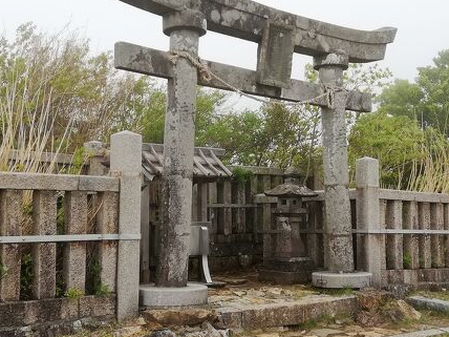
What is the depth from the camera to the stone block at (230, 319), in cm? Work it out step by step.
Edges: (217, 315), (242, 315)
Actual span across the view ≈ 27.6 cm
Span in the image = 242 - 217 = 25 px
Focal length ≈ 520 px
Distance = focal length · actual span / span in the image = 520 · 27.6 / 25 = 574.1 cm
